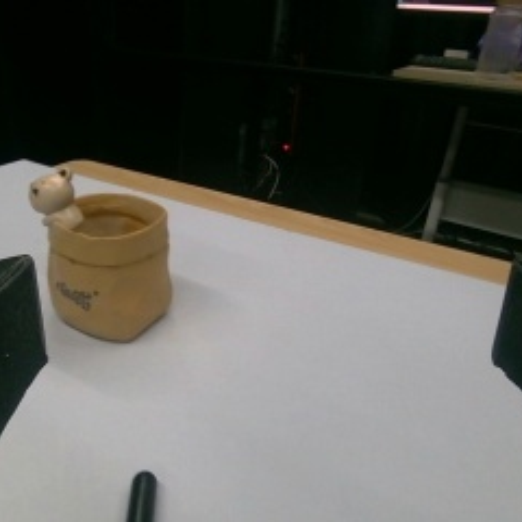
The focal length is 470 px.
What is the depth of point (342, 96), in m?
1.61
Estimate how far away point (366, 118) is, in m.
1.57
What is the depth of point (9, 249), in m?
0.42
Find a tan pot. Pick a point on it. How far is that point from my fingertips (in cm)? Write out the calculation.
Where the fingertips would meet: at (266, 288), depth ≈ 11.2 cm
Tan pot: at (109, 288), depth ≈ 28.7 cm
Ahead = object depth - fingertip depth = 28.7 - 11.2 = 17.5 cm
Right of the fingertips ≈ -8.1 cm
Down from the fingertips ≈ 1.0 cm
Total distance = √(ahead² + right² + down²) = √(17.5² + (-8.1)² + 1.0²) = 19.3 cm
